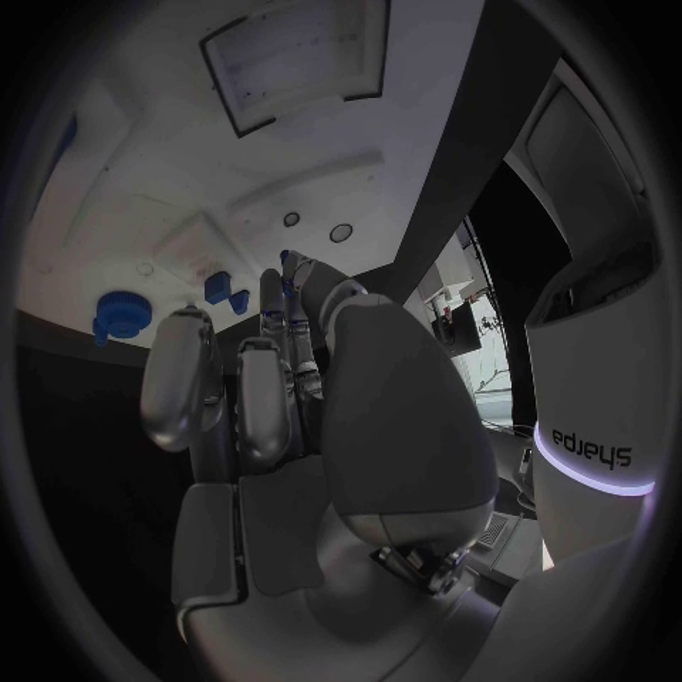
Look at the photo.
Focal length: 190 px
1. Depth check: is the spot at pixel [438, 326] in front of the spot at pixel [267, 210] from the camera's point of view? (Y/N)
N
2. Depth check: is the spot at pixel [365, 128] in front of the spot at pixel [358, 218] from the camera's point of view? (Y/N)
Y
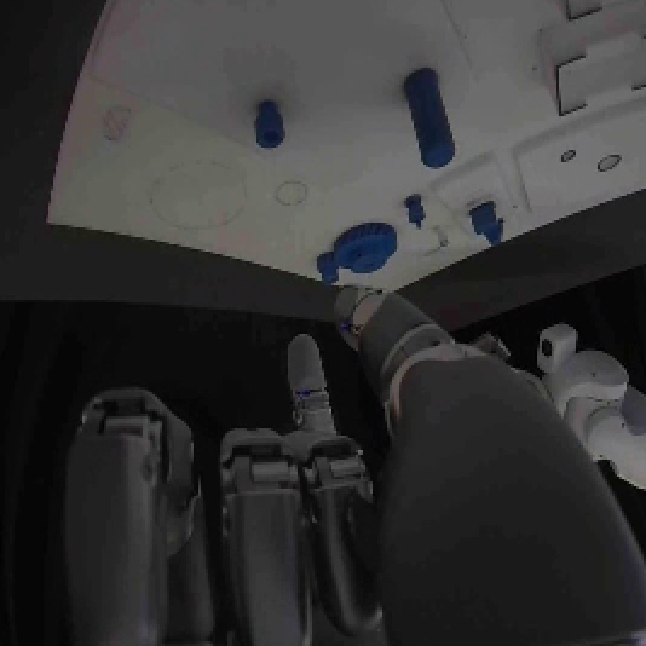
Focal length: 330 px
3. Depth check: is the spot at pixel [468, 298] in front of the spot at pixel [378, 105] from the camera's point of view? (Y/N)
N
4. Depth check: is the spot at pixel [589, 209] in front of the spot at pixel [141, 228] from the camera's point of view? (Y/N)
N
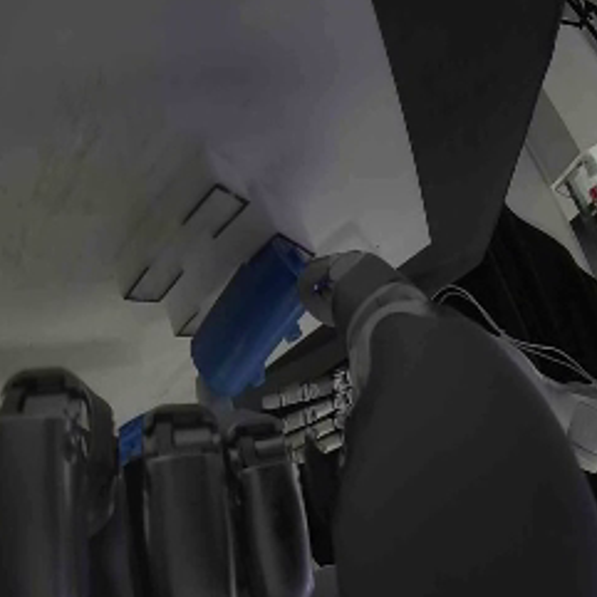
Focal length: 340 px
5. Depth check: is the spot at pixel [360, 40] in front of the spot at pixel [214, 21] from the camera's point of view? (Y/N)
N
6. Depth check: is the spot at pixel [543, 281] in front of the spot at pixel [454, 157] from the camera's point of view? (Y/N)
N
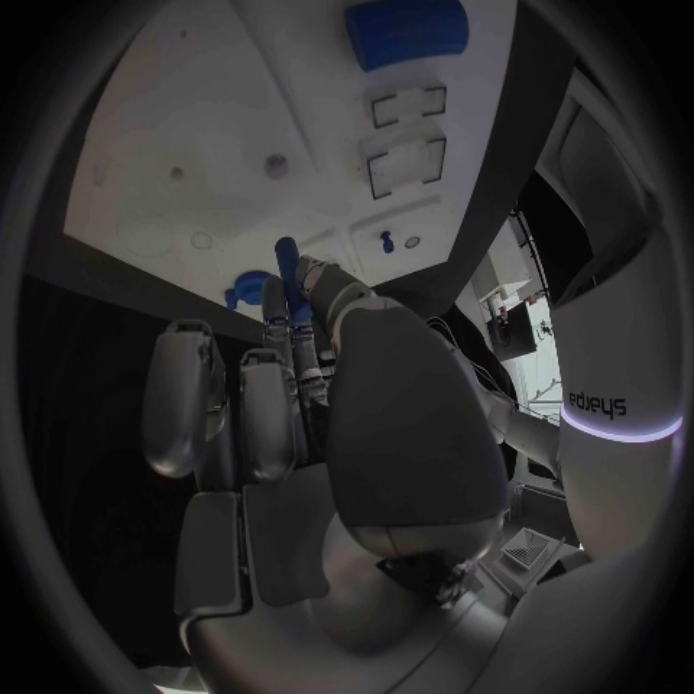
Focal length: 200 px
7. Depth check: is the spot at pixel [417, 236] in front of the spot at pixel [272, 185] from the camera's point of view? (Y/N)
N
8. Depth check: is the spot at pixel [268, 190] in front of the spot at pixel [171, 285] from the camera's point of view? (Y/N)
Y
